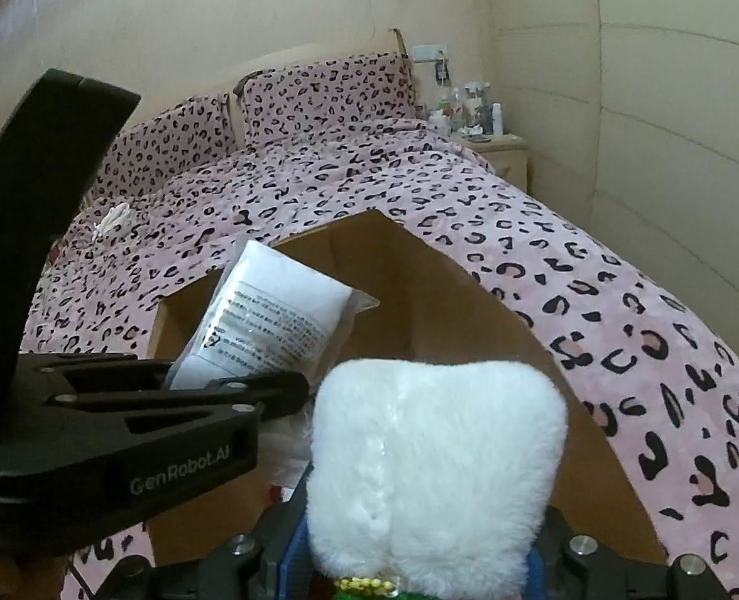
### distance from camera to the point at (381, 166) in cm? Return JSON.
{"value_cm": 91.6}

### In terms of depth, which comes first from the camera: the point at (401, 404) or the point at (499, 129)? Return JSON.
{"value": "point at (401, 404)"}

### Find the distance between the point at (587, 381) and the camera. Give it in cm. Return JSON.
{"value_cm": 28.8}

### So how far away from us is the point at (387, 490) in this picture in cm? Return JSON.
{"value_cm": 7.8}

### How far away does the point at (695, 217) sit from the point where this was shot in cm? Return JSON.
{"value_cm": 70.9}

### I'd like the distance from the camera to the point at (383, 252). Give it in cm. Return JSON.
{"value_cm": 23.8}

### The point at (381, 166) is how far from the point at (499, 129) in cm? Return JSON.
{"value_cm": 94.2}

